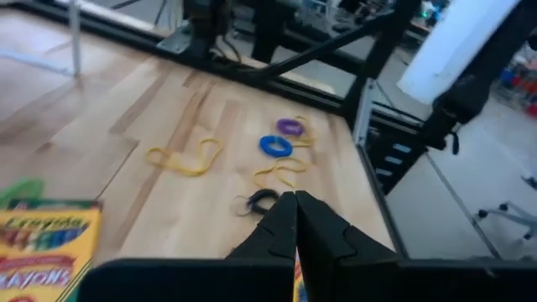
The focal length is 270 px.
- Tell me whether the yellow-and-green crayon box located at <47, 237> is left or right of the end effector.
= left
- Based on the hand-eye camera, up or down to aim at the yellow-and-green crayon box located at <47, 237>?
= down
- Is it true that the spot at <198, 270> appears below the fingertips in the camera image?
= yes
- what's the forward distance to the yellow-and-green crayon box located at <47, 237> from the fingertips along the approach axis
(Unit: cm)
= 8.3
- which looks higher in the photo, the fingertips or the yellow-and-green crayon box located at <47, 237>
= the fingertips
